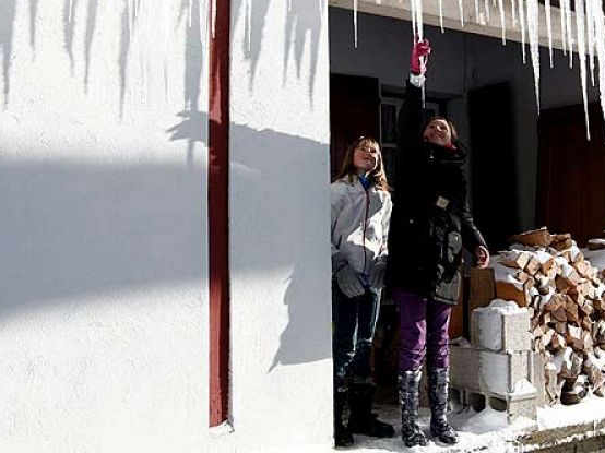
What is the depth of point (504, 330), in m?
4.449
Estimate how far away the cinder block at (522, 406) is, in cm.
435.2
